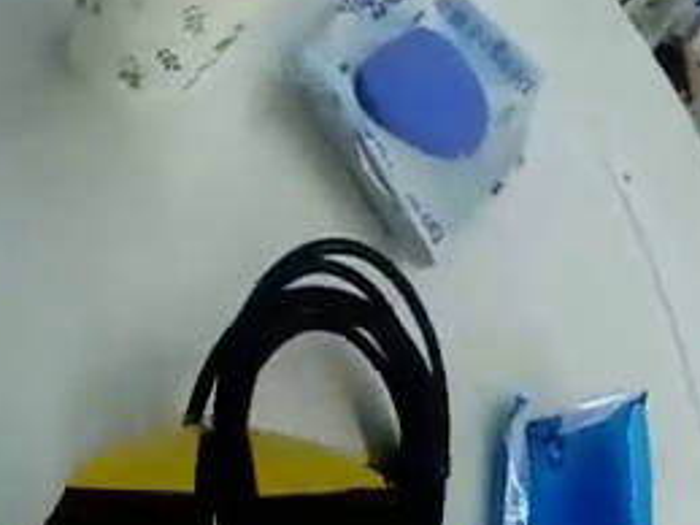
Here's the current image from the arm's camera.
Input: is the blue-patched packet located at <422, 104> behind the blue soft pack located at <585, 518> depth-wise
(a) No
(b) Yes
Output: b
Input: Need to know the nearer one: point <98, 74> or point <639, 469>.
(a) point <98, 74>
(b) point <639, 469>
Output: a
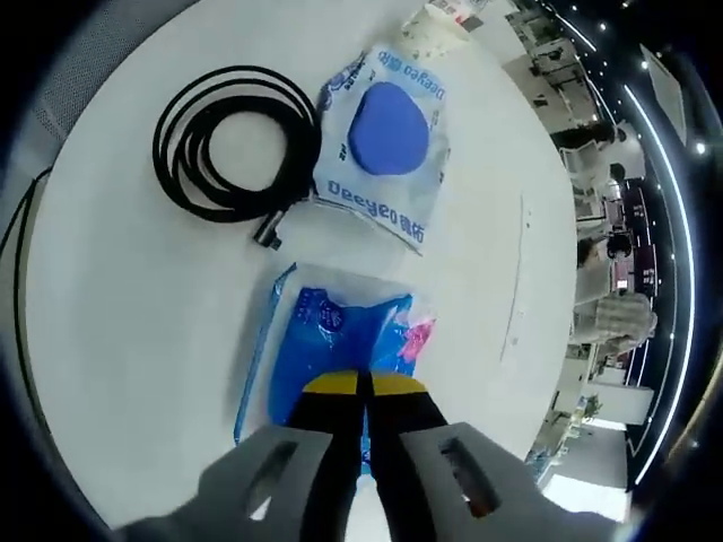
Input: is point <191, 160> behind point <555, 195> depth-wise
(a) No
(b) Yes
Output: a
Input: Need to know the nearer one: the blue packet located at <339, 333> or point <381, 210>.
(a) point <381, 210>
(b) the blue packet located at <339, 333>
Output: b
